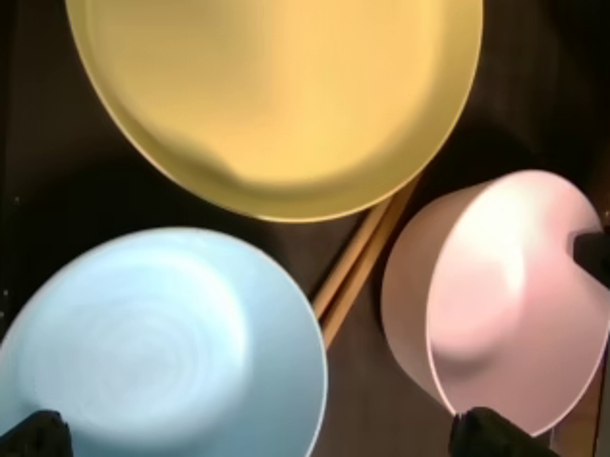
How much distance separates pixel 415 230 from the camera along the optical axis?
29.2cm

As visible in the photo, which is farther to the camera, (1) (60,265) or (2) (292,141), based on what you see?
(2) (292,141)

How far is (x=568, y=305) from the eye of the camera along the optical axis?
12.82 inches

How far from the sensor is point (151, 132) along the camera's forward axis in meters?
0.24

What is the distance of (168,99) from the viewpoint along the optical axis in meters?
0.25

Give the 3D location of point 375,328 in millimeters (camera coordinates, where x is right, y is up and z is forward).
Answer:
(33, -48, 305)

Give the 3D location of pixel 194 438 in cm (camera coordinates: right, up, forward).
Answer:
(-4.7, -8.7, 25.8)

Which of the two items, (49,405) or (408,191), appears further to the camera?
(408,191)

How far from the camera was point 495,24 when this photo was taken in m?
0.32

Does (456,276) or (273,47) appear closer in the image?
(273,47)

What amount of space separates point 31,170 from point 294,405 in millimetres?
134

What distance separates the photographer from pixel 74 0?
21.7cm

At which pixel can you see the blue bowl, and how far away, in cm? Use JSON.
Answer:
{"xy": [157, 384], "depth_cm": 25.3}

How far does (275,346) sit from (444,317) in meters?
0.11

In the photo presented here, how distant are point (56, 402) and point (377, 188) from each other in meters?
0.16

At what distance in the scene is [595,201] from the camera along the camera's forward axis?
0.37 metres

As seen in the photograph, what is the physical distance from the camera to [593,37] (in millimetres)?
358

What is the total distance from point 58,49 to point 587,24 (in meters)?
0.28
